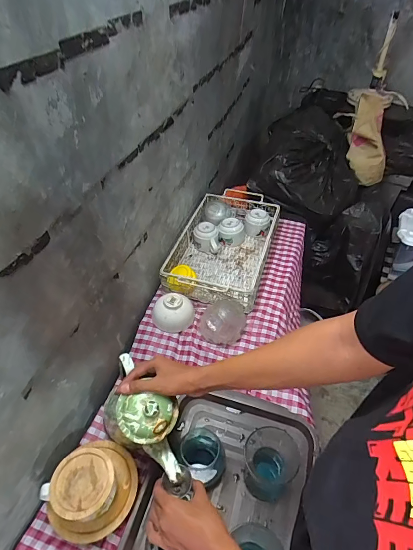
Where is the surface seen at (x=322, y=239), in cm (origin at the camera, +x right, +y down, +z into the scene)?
(43.6, -13.4, 124.1)

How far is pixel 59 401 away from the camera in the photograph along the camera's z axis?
2.007ft

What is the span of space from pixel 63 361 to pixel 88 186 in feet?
1.021

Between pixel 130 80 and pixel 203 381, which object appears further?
pixel 130 80

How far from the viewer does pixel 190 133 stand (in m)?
0.941

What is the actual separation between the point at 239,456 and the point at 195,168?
81.5 cm

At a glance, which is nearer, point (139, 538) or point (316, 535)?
point (316, 535)

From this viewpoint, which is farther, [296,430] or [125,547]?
[296,430]

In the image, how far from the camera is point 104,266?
651 mm

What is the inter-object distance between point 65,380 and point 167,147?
0.578 m

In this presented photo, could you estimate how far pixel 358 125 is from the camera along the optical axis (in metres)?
1.287

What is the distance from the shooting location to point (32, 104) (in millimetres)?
412

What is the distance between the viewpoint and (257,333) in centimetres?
83.2

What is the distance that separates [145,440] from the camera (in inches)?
20.10

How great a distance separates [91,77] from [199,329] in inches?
22.54

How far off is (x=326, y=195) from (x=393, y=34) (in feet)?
3.573

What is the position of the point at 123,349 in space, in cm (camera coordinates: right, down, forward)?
(-20.6, 18.5, 82.1)

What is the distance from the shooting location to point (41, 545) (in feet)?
1.851

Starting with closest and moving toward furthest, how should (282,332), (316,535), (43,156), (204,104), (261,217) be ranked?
(316,535), (43,156), (282,332), (204,104), (261,217)

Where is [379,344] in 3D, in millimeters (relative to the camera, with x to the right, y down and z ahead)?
(178, 71, 339)

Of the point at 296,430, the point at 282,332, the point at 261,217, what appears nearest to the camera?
the point at 296,430

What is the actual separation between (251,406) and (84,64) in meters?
0.699

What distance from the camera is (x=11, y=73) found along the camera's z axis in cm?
37.3
